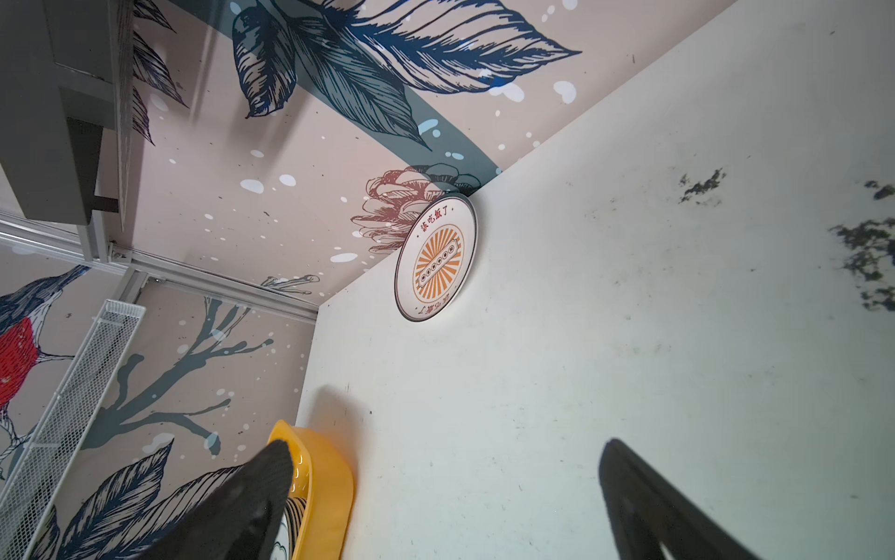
[INFO] sideways move to the yellow plastic bin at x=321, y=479: left by 16 centimeters
